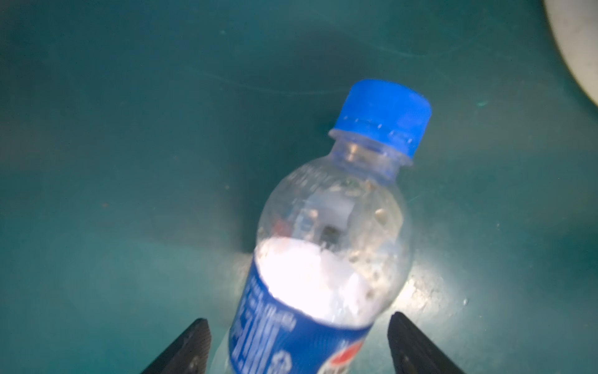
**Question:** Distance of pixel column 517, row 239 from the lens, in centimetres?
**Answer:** Depth: 11.8 centimetres.

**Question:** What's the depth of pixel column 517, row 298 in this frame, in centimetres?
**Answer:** It's about 12.8 centimetres away.

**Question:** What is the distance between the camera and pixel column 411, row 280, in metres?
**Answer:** 0.127 metres or so.

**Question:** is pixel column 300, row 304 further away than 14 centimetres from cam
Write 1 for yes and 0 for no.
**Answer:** 0

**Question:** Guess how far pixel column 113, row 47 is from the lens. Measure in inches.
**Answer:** That's 4.0 inches.

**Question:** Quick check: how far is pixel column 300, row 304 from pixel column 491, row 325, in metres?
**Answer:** Close to 0.146 metres.

